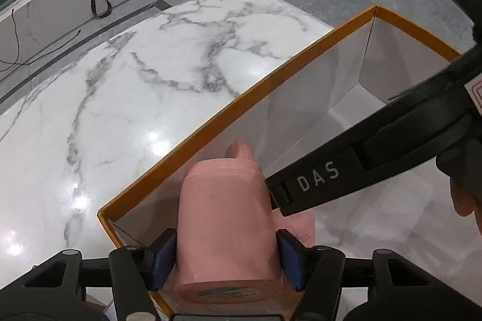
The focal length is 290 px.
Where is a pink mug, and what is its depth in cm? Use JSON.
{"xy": [228, 251], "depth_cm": 12.0}
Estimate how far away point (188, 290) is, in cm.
12.5
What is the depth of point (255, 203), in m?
0.136
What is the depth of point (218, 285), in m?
0.118
